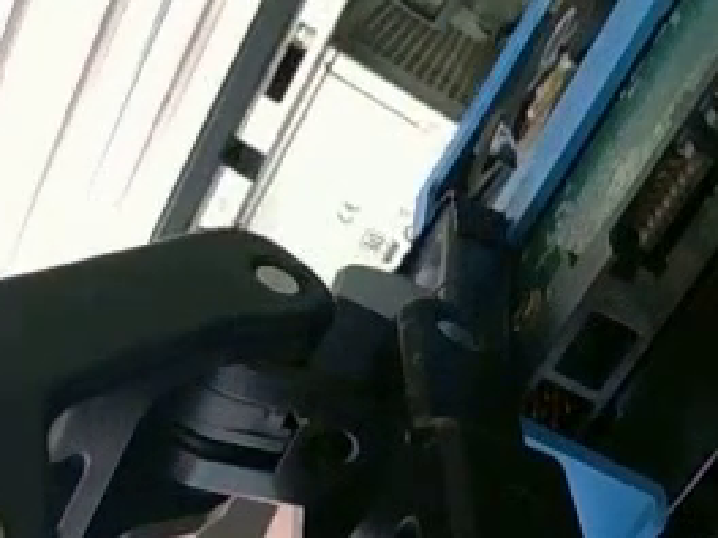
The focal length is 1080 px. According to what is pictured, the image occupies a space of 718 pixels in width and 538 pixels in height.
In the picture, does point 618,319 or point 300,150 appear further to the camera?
point 300,150

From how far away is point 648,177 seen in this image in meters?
0.120

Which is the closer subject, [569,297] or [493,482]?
[493,482]

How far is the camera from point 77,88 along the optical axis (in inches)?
21.57

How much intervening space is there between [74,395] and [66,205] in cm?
50.1

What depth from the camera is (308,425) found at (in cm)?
11.4

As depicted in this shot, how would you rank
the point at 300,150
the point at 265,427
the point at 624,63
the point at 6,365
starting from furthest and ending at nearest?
the point at 300,150 > the point at 624,63 > the point at 265,427 > the point at 6,365

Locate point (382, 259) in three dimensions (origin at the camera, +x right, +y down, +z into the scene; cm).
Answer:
(0.9, -0.3, 37.3)

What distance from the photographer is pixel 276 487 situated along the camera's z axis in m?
0.115

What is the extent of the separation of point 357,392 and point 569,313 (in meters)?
0.026

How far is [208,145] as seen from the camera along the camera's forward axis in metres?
0.355

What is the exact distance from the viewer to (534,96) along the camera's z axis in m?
0.182

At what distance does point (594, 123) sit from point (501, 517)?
0.072 m

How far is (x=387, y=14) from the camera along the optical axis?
34.3 centimetres

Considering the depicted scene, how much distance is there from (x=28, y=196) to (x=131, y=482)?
0.494 metres

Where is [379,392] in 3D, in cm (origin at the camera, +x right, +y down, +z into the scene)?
(0.2, 1.4, 11.9)

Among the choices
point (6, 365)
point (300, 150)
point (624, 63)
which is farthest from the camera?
point (300, 150)

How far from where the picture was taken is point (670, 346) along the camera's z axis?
12.3cm

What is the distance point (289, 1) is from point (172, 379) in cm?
24.7

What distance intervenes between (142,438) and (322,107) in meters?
0.257

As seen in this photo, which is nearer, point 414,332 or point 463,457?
point 463,457

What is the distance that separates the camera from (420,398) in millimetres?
106

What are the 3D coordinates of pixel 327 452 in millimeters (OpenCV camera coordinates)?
(-3, 20, 116)
